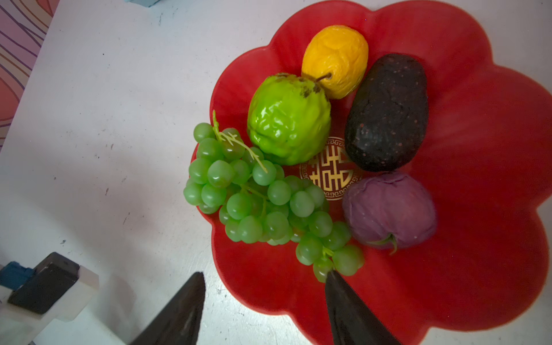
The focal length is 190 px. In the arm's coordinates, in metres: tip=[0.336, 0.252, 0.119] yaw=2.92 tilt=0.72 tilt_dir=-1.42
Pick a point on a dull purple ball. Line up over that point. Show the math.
Dull purple ball: at (388, 204)
Where the gripper would land: (294, 248)
Offset right in the image ~ 0.071 m
Offset up in the image ~ 0.035 m
Image right, in the arm's axes = (cos(yaw), sin(yaw)) = (cos(2.92), sin(2.92)) = (-0.976, 0.220)
Image up, in the arm's axes = (-sin(yaw), cos(yaw)) = (-0.220, -0.976)
Move = offset right * image right + offset up * image up = 0.071 * (-0.976, 0.220) + 0.035 * (-0.220, -0.976) = (-0.077, -0.019) m
New position = tip + move = (0.336, 0.252) + (-0.077, -0.019) = (0.259, 0.233) m
Length of the move = sqrt((-0.077)**2 + (-0.019)**2) = 0.079 m
Lined up already (within 0.02 m)? 0.079 >= 0.02, so no
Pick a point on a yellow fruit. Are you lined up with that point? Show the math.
Yellow fruit: at (336, 53)
Where the gripper would land: (294, 248)
Offset right in the image ~ 0.045 m
Offset up in the image ~ 0.139 m
Image right, in the arm's axes = (cos(yaw), sin(yaw)) = (cos(2.92), sin(2.92)) = (-0.976, 0.220)
Image up, in the arm's axes = (-sin(yaw), cos(yaw)) = (-0.220, -0.976)
Move = offset right * image right + offset up * image up = 0.045 * (-0.976, 0.220) + 0.139 * (-0.220, -0.976) = (-0.075, -0.126) m
New position = tip + move = (0.336, 0.252) + (-0.075, -0.126) = (0.261, 0.126) m
Length of the move = sqrt((-0.075)**2 + (-0.126)**2) = 0.147 m
Lined up (within 0.02 m)? 0.147 >= 0.02, so no
